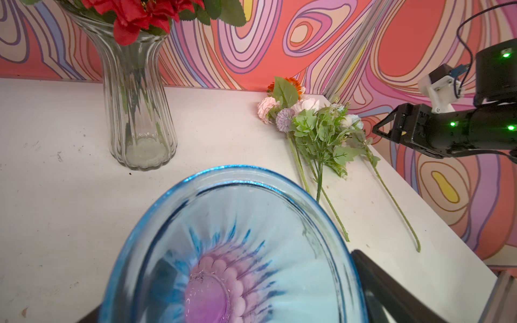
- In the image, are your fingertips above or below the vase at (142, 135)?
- below
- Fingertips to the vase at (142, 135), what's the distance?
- roughly 26.8 centimetres
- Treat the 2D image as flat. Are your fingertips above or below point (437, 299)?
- above
